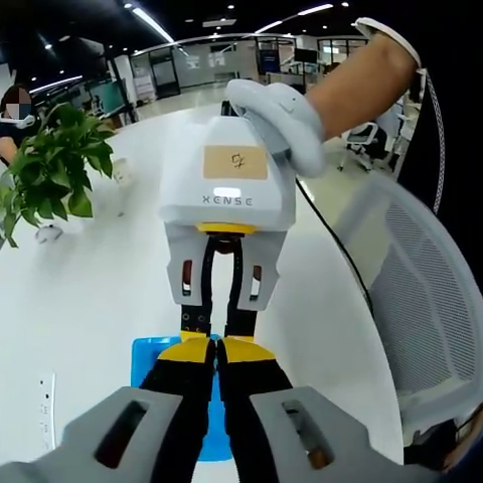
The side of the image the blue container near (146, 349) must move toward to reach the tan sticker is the right.
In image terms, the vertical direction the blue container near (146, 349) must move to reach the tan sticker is up.
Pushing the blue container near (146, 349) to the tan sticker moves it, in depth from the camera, closer
